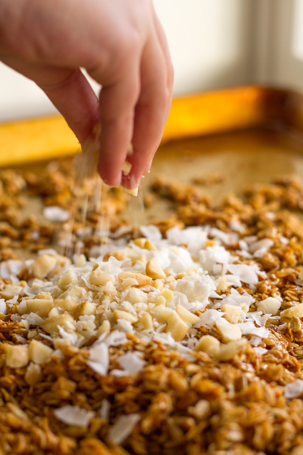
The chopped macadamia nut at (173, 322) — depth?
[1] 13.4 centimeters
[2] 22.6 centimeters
2
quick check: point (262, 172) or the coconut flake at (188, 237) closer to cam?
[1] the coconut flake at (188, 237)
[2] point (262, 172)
1
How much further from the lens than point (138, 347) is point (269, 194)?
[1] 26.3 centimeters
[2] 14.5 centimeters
2
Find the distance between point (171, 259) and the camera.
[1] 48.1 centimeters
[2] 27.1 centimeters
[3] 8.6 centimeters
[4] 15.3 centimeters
2
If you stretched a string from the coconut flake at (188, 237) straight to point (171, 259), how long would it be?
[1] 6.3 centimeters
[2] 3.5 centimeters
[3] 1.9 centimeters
2
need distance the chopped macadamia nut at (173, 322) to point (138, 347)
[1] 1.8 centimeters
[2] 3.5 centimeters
1
